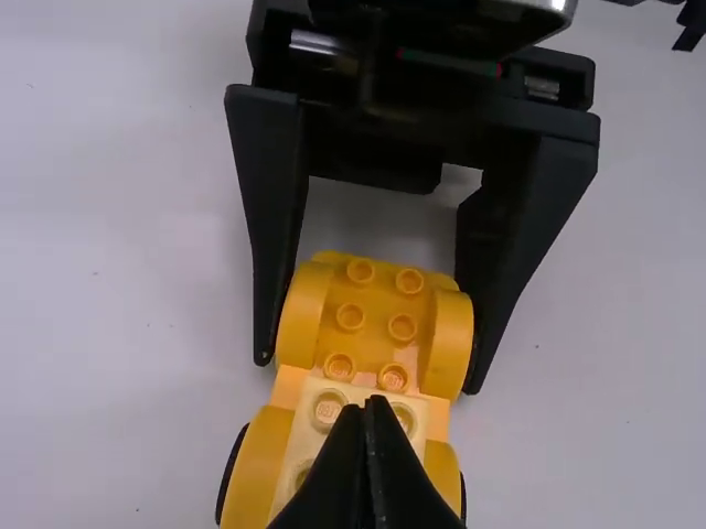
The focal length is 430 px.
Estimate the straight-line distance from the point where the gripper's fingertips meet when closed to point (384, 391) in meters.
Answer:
0.027

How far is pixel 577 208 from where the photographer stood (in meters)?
0.193

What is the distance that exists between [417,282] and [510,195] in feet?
0.126

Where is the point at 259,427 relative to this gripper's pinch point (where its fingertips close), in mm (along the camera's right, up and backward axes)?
(-26, -6, -14)

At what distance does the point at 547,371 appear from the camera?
15.4 cm

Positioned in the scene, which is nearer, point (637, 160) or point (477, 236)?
point (477, 236)

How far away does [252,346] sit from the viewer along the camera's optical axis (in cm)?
14.9

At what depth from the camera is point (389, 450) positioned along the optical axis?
0.069 meters

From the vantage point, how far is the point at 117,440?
0.131 metres

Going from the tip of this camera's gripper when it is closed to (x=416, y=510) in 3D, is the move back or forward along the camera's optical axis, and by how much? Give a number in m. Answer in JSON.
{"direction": "back", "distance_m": 0.041}

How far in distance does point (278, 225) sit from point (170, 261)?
0.064 metres

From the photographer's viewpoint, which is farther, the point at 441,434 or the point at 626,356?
the point at 626,356

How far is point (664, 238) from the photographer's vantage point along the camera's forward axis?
7.44 inches

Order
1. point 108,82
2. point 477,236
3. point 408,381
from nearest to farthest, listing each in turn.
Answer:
point 408,381 < point 477,236 < point 108,82

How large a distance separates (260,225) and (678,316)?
0.543 ft

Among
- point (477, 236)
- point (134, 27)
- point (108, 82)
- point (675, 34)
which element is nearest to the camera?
point (477, 236)

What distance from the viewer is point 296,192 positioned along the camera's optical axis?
122 millimetres

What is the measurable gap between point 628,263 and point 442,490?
13.3 centimetres

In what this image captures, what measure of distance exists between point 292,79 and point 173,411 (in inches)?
4.24

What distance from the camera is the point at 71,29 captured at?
0.221m

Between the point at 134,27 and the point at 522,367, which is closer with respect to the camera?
the point at 522,367

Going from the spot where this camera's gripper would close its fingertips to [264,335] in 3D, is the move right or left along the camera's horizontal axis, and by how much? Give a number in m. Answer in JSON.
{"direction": "left", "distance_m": 0.031}

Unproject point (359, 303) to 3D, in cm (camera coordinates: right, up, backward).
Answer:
(-0.1, -1.1, -13.3)

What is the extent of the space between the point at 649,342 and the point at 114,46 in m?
0.281

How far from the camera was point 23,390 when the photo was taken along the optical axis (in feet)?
0.443

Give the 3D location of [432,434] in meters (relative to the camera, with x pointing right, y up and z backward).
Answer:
(0.019, -0.046, -0.119)

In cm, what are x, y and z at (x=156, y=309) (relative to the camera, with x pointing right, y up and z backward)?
(-7.3, -1.4, -15.2)
